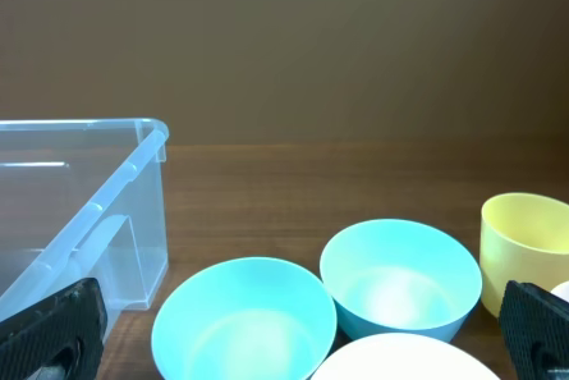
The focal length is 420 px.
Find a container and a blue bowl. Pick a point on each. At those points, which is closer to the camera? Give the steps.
Container: at (51, 182), depth ≈ 35.6 cm
Blue bowl: at (244, 326), depth ≈ 31.7 cm
Comparison: 31.7 < 35.6
Closer: blue bowl
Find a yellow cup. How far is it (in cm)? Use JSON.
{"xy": [540, 234], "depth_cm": 33.8}
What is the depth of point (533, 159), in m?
0.58
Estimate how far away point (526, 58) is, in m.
0.61
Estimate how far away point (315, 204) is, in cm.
48.1
